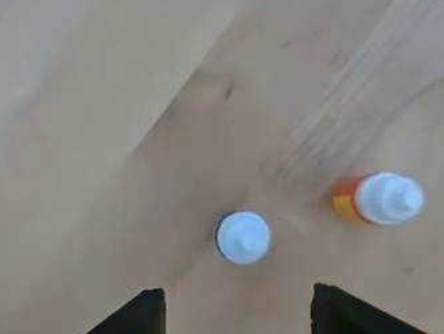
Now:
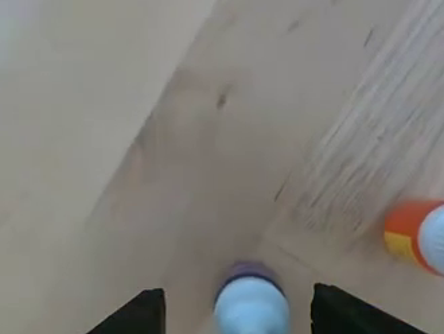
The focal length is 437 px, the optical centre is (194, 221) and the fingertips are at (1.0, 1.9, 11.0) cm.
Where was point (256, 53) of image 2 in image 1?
[256, 62]
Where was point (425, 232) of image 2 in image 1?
[360, 193]
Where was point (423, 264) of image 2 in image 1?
[357, 215]
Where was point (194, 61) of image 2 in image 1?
[210, 63]
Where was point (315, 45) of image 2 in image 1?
[298, 61]
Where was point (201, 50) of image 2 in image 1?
[216, 55]
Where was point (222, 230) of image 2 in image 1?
[219, 187]
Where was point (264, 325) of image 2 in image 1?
[251, 239]
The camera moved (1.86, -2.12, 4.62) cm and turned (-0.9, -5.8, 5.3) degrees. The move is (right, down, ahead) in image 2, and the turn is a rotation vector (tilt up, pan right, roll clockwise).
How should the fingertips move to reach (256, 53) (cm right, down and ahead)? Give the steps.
In image 1: (256, 62)
Lens distortion: small
With the camera's turn undone = (256, 62) rotated by (0.9, 5.8, -5.3) degrees = (287, 44)
Shift in x = 287 - 256 = 31 px
Pixels from centre = 287 - 194 = 93 px
Depth = (focal length × move right - pixels from centre × move ahead) / shift = (437 × 1.86 - 93 × 4.62) / 31 = (812.82 - 429.66) / 31 = 383.16 / 31 = 12.4 cm
Right of the camera = (x - centre x) × depth / focal length = (256 - 194) × 12.4 / 437 = 1.8 cm
Down from the camera = (y - centre y) × depth / focal length = (53 - 221) × 12.4 / 437 = -4.8 cm
From the fingertips = (right, down, depth) - fingertips = (1.8, -4.8, 12.4) - (1.0, 1.9, 11.0) = (0.8, -6.7, 1.4) cm
If I closed now, would that point be between the fingertips? no
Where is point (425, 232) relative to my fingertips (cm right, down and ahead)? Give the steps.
In image 1: (360, 193)
Lens distortion: small
With the camera's turn undone = (360, 193) rotated by (0.9, 5.8, -5.3) degrees = (409, 167)
Shift in y = 167 - 232 = -65 px
Pixels from centre = 167 - 221 = -54 px
Depth = (focal length × move down - pixels from centre × move ahead) / shift = (437 × (-2.12) - (-54) × 4.62) / (-65) = (-926.44 - (-249.48)) / (-65) = -676.96 / (-65) = 10.4 cm
Right of the camera = (x - centre x) × depth / focal length = (425 - 194) × 10.4 / 437 = 5.5 cm
Down from the camera = (y - centre y) × depth / focal length = (232 - 221) × 10.4 / 437 = 0.3 cm
From the fingertips = (right, down, depth) - fingertips = (5.5, 0.3, 10.4) - (1.0, 1.9, 11.0) = (4.5, -1.6, -0.6) cm
If I closed now, would that point be between the fingertips? maybe
